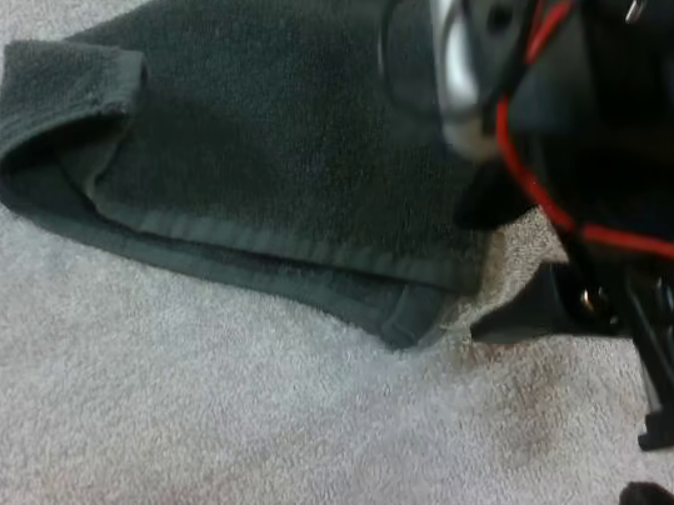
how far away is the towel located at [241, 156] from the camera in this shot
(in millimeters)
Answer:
341 millimeters
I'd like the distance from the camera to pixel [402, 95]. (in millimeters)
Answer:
352 millimeters
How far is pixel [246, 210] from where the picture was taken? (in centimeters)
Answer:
33.4 centimeters
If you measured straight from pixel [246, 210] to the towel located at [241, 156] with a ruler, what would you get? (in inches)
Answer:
1.0 inches
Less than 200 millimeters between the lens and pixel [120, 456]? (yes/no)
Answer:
no
